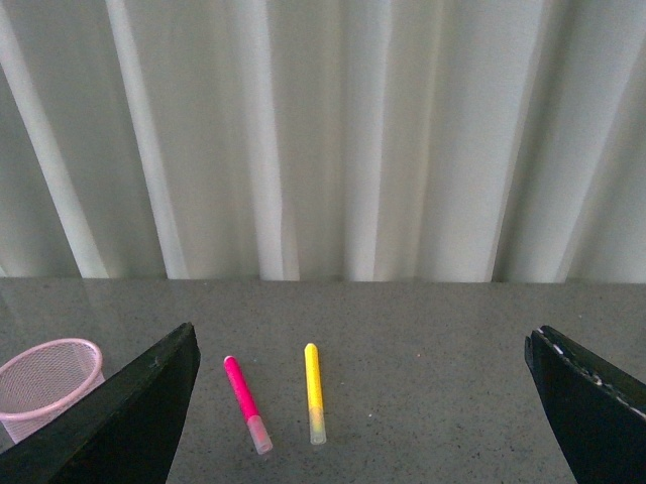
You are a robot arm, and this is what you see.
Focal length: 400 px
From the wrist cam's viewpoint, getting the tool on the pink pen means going down.
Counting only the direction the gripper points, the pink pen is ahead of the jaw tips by 8.0 inches.
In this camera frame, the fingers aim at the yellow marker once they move down.
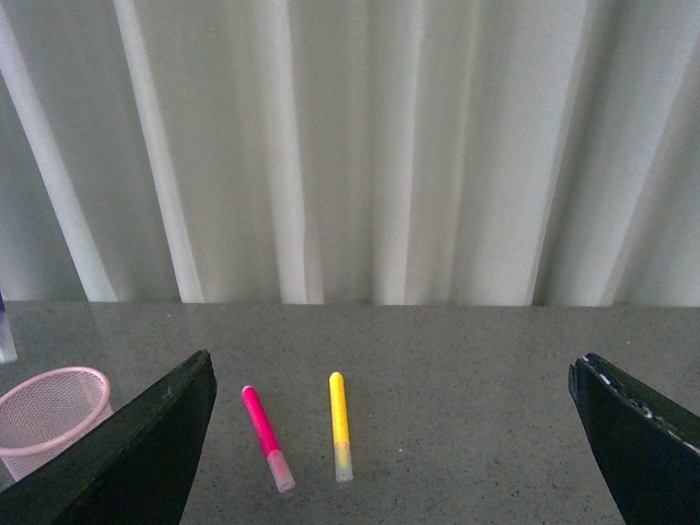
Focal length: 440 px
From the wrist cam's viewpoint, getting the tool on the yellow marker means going down.
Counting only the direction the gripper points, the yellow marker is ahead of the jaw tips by 8.2 inches.
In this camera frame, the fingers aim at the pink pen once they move down.
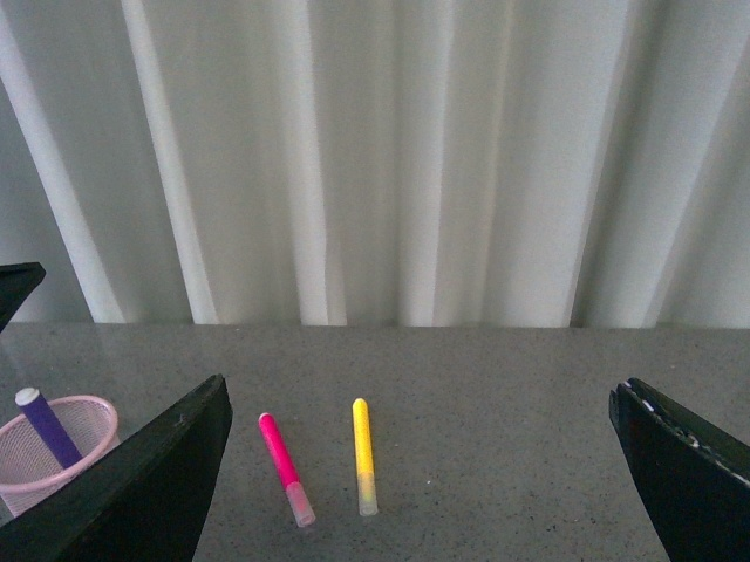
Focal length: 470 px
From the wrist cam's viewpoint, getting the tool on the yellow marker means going down.
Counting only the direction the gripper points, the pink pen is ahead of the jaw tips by 8.1 inches.
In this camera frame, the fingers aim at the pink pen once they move down.
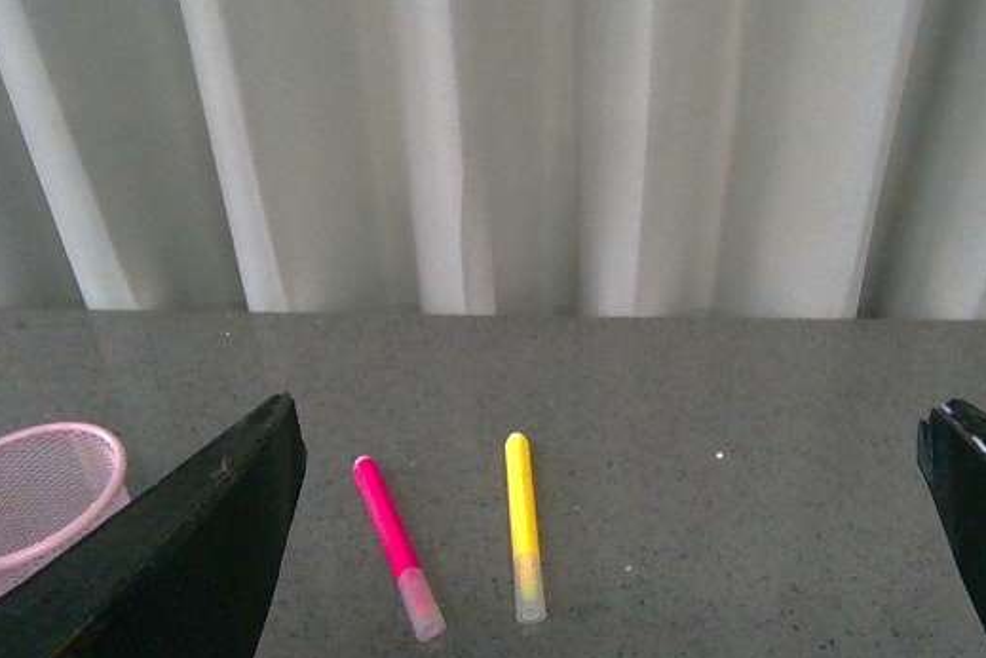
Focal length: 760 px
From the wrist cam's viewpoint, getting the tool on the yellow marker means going down.
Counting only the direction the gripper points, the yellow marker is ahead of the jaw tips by 8.9 inches.
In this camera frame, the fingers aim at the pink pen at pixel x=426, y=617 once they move down.
